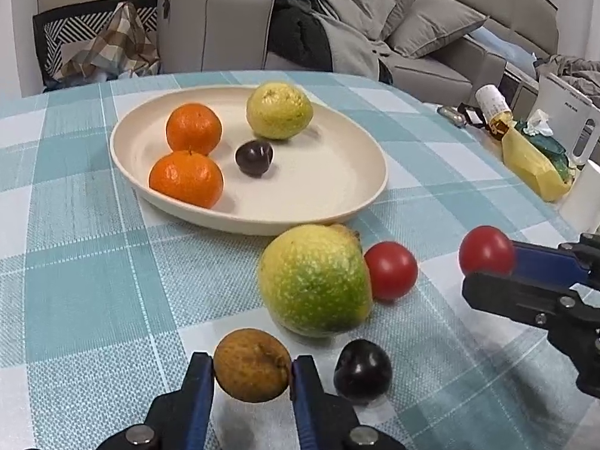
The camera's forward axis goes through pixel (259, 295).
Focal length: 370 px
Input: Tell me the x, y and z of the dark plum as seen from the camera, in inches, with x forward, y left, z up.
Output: 11.4, -0.1, 3.7
